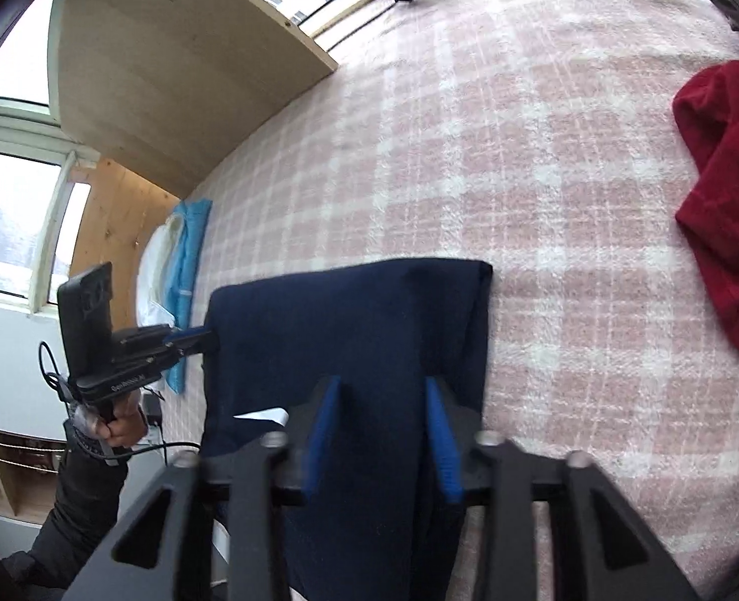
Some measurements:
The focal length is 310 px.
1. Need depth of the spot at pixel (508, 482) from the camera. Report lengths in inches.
2.2 inches
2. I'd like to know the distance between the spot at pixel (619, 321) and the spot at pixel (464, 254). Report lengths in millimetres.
70 millimetres
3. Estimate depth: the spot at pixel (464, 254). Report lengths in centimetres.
12.6 centimetres
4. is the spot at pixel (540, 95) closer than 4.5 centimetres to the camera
no
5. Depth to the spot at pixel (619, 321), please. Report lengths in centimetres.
8.0 centimetres
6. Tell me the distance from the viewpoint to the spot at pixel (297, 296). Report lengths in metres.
0.184 metres
